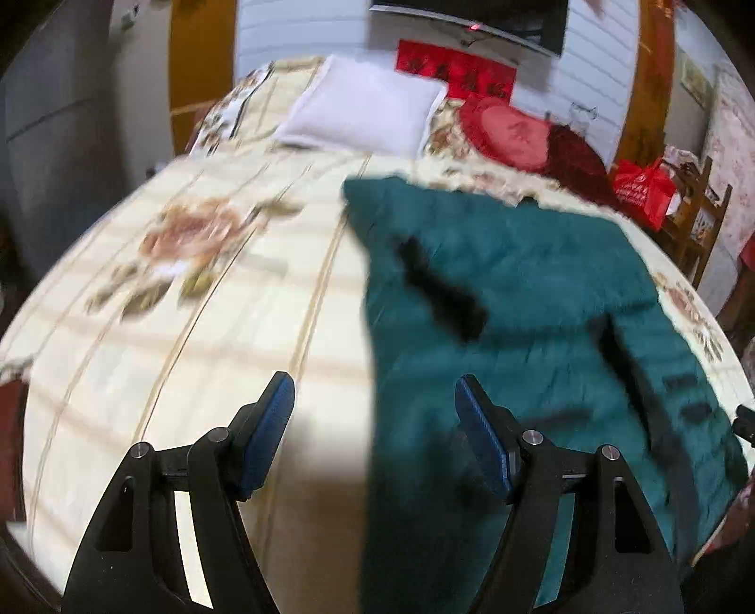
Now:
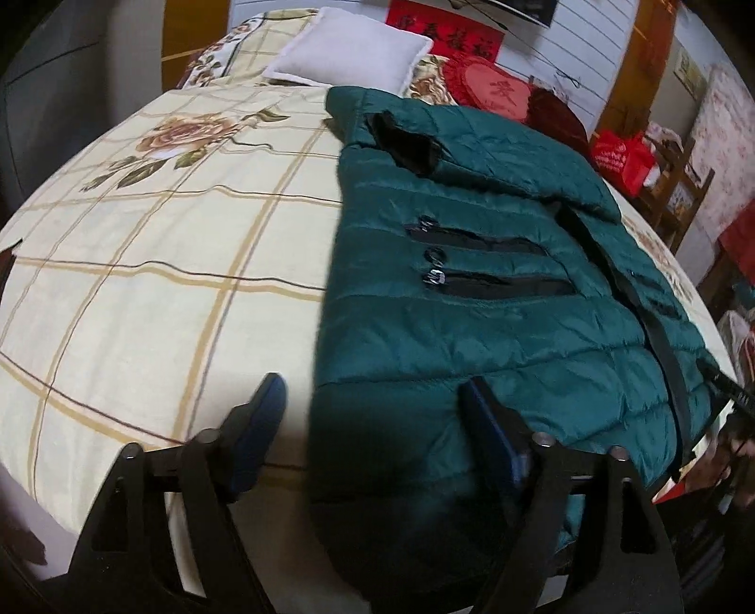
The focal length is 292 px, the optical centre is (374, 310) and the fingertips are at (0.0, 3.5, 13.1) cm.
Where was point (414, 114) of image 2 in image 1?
[448, 239]
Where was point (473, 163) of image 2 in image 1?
[521, 315]
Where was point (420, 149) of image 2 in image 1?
[463, 310]
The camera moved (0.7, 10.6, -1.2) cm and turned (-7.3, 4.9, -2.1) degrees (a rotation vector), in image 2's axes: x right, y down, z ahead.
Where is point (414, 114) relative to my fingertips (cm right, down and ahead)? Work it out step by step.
Match in image 1: (448, 239)
Lens distortion: too large to triangulate
Depth ≈ 23.7 cm
Right of the camera ≈ 3.9 cm
Down from the camera ≈ -19.2 cm
Offset = (right, down, depth) − fingertips = (3.9, -19.2, 23.7) − (0.0, 3.5, 13.1) = (3.9, -22.7, 10.6) cm
Between the fingers? no
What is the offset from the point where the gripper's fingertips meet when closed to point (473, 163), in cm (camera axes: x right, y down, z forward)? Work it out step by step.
Match in image 1: (521, 315)
Lens distortion: too large to triangulate
Depth ≈ 21.6 cm
Right of the camera ≈ 8.4 cm
Down from the camera ≈ -12.6 cm
Offset = (right, down, depth) − fingertips = (8.4, -12.6, 21.6) − (0.0, 3.5, 13.1) = (8.4, -16.1, 8.5) cm
Between the fingers? no
